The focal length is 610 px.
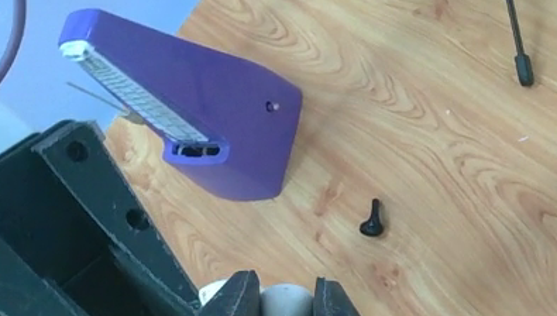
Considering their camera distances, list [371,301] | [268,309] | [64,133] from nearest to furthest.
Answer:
[268,309] → [64,133] → [371,301]

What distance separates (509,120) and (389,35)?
141 millimetres

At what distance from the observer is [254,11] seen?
0.645 metres

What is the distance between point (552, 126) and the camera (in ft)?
1.322

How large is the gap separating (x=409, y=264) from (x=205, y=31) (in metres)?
0.375

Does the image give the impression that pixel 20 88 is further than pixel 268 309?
Yes

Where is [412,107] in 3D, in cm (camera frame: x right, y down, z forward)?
(10.7, -3.9, 47.9)

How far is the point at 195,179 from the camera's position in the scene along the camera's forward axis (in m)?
0.547

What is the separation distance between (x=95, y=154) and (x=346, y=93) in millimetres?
330

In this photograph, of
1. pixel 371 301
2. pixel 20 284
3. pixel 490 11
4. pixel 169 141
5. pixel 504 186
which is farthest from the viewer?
pixel 169 141

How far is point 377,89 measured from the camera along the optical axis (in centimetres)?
50.7

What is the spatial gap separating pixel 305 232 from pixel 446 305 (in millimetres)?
139

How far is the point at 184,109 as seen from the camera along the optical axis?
0.465 meters

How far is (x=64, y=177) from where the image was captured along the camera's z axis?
21.9 centimetres

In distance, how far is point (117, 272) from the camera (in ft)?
0.799

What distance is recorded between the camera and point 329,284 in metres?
0.132

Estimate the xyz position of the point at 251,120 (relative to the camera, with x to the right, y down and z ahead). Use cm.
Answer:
(-2.1, -3.0, 50.9)

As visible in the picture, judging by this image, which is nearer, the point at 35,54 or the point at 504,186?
the point at 504,186

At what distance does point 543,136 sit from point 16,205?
331 millimetres

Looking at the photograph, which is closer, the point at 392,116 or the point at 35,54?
the point at 392,116

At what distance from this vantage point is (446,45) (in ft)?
1.580

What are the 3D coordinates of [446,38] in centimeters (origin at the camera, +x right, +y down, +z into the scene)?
(13.4, -9.4, 48.4)
